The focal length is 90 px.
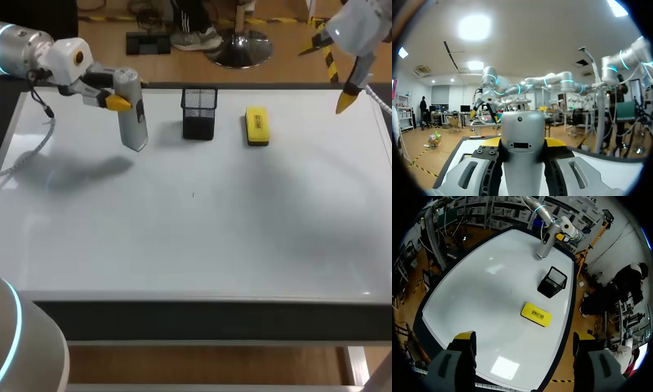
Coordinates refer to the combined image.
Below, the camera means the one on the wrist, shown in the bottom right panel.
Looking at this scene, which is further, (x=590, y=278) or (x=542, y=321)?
(x=590, y=278)

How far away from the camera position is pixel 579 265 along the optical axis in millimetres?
1591

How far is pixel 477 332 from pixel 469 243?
208.4cm

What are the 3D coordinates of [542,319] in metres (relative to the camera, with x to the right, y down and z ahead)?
(0.062, 0.081, 0.289)

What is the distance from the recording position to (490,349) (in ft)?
0.729

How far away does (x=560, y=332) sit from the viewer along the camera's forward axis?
0.310m

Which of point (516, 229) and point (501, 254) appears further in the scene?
point (516, 229)

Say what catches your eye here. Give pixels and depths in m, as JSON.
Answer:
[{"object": "probe", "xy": [545, 245], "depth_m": 0.322}, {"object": "eraser", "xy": [536, 314], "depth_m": 0.293}]

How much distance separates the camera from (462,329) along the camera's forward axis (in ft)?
0.722

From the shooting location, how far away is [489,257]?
1.227 feet

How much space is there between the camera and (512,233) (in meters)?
0.529

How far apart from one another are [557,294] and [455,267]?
1.696 ft

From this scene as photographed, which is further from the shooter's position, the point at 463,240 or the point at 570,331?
the point at 463,240

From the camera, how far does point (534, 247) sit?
0.509 meters

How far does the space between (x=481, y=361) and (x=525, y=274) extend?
1.284 feet

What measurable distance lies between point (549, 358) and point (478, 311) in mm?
314

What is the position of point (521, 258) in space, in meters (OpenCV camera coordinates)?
(-0.016, -0.199, 0.425)

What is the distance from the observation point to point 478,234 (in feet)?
5.339
